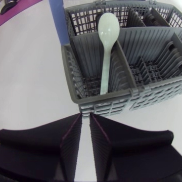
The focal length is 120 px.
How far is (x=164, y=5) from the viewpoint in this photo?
0.156 m

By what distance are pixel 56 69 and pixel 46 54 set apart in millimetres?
57

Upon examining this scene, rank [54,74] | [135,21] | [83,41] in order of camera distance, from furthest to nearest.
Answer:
[54,74]
[135,21]
[83,41]

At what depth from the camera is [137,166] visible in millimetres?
37

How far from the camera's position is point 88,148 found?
0.187 meters

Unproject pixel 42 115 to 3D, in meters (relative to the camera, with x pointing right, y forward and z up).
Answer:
(-0.098, 0.214, -0.050)

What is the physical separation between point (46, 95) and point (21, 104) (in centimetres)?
6.7

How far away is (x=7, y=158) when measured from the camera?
1.36 inches

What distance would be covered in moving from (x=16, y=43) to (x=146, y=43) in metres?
0.364

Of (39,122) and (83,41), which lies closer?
(83,41)

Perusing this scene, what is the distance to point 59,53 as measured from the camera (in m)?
0.258

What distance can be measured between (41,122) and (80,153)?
9.6 centimetres

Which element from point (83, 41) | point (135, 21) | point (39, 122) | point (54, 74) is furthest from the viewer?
point (54, 74)

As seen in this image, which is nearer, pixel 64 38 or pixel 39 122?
pixel 64 38

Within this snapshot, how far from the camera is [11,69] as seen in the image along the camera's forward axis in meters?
0.261

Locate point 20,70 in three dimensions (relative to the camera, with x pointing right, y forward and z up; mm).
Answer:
(-185, 255, 52)

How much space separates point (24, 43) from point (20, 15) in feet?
0.772

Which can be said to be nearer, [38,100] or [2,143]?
[2,143]

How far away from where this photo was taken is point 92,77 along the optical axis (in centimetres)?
22.2

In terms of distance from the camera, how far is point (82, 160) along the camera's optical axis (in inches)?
7.13

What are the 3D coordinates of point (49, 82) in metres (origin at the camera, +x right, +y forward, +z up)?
(-0.088, 0.236, 0.018)

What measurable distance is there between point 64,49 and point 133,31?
10.2 cm

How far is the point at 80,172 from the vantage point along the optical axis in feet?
0.568
